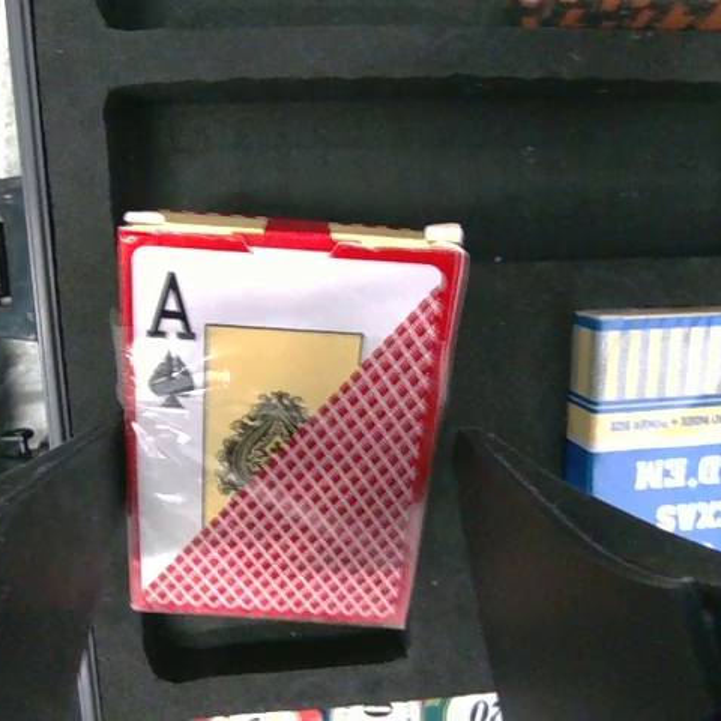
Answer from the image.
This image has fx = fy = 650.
The gap between the jaw tips and the black case at 666,168 is about 12.5cm.
The forward distance from the fingertips along the approach axis to the red card deck at 290,316 is 0.6cm.
